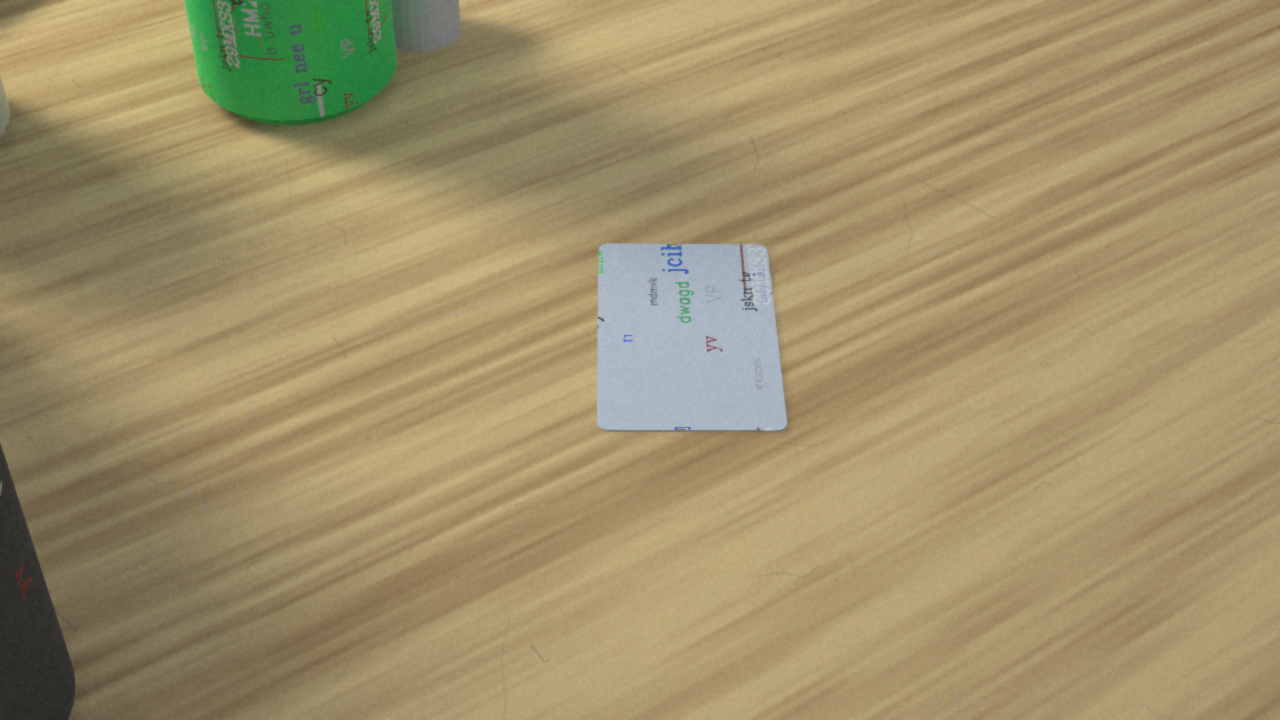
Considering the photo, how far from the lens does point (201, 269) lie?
53.0cm

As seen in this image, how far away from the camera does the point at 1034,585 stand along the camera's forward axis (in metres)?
0.438

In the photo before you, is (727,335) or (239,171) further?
(239,171)

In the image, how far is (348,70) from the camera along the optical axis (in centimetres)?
57.9

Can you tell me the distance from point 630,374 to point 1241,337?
0.186 meters

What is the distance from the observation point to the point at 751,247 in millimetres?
542

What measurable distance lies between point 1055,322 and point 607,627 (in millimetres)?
182

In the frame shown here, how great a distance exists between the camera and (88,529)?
447 mm

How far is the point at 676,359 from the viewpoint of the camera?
19.71 inches

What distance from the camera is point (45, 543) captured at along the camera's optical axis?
0.443m

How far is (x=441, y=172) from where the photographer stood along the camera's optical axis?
1.875 feet

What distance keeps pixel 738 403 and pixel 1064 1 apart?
27.3 centimetres

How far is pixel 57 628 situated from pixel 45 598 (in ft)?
0.042

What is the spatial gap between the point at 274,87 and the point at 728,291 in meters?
0.174

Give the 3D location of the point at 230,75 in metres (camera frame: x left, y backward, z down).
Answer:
(0.139, -0.575, -0.097)

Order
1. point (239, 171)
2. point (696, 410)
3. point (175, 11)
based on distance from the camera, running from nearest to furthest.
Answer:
1. point (696, 410)
2. point (239, 171)
3. point (175, 11)

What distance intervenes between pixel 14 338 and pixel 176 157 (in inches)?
3.90

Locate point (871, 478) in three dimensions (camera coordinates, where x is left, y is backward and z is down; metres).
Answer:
(-0.064, -0.466, 0.033)

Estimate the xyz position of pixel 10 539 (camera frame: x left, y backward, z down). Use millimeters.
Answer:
(132, -355, 38)

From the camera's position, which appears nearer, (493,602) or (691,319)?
(493,602)

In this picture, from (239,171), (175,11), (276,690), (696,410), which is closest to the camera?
(276,690)

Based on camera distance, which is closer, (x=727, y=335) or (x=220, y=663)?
(x=220, y=663)

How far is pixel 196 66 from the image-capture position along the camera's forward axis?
59.4cm
